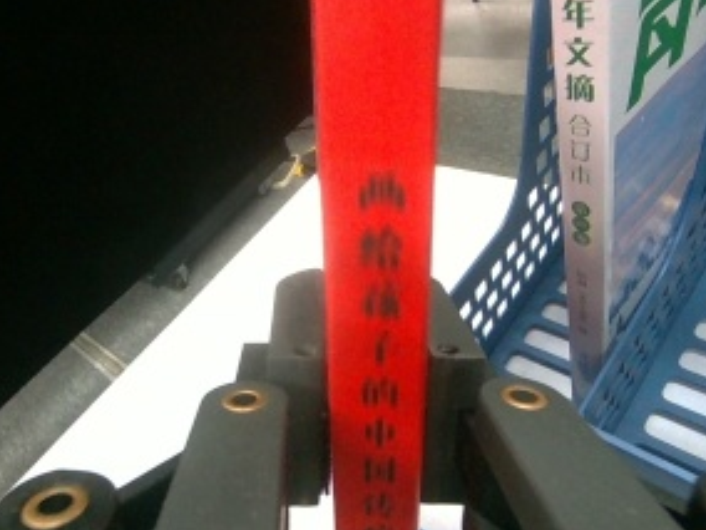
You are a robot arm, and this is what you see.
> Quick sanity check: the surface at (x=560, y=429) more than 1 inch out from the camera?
Yes.
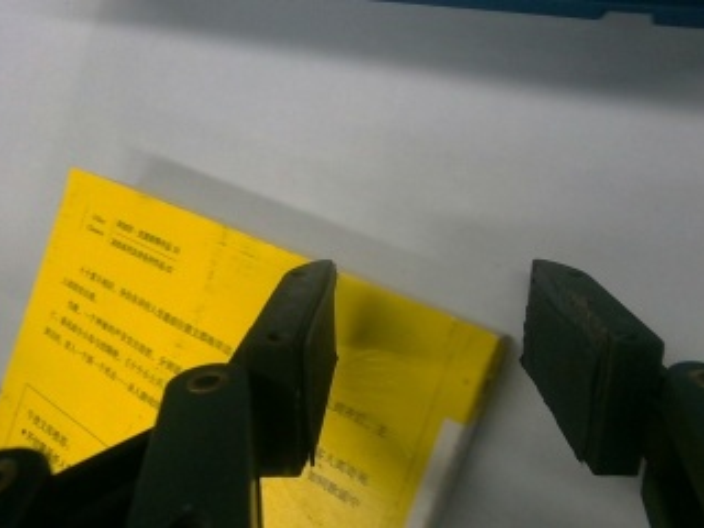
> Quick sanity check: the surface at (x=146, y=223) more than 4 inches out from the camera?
Yes.
